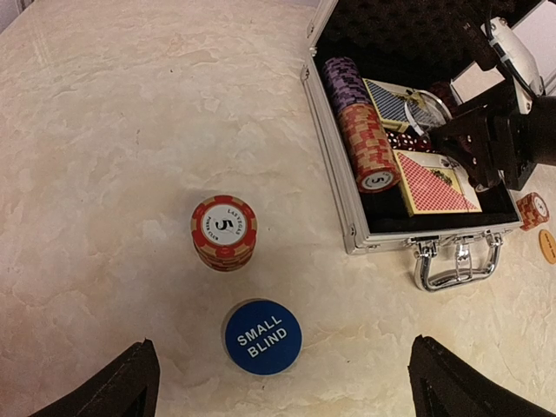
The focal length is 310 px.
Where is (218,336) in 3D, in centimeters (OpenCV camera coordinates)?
(-3.8, 8.0, 17.9)

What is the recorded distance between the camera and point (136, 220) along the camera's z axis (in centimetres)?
20.2

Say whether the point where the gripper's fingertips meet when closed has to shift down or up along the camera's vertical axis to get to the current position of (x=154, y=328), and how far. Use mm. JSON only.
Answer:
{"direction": "down", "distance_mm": 24}

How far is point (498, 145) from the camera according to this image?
0.185 metres

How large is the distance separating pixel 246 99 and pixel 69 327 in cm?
24.3

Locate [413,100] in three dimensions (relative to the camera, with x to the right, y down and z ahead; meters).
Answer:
(0.147, -0.118, 0.300)

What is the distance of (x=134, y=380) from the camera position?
7.7 cm

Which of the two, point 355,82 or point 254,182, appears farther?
point 355,82

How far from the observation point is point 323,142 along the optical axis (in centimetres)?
26.4

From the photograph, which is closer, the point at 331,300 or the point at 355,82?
the point at 331,300

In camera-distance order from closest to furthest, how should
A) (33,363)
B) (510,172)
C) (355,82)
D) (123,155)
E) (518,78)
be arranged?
(33,363) → (518,78) → (510,172) → (123,155) → (355,82)

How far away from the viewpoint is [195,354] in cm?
17.0

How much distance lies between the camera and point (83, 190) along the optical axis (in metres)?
0.202

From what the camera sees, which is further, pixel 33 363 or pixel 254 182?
pixel 254 182

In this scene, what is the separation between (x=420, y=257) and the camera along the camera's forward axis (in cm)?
21.2

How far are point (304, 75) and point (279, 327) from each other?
0.247 metres

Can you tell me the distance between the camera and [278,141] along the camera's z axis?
0.264m

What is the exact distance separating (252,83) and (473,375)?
0.981ft

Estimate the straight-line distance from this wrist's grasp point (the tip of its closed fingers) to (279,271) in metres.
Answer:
0.115

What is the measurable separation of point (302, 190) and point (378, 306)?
107 millimetres

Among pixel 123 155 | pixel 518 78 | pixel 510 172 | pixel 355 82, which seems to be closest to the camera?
pixel 518 78

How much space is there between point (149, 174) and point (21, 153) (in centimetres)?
13.2

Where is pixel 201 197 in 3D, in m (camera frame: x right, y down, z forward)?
(-0.057, -0.008, 0.222)

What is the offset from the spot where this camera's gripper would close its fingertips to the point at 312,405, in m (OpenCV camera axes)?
(0.020, 0.075, 0.075)

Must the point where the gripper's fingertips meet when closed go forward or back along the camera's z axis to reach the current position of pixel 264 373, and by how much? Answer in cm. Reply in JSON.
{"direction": "forward", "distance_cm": 7.7}

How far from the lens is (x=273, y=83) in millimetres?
300

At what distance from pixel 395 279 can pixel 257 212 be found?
119 mm
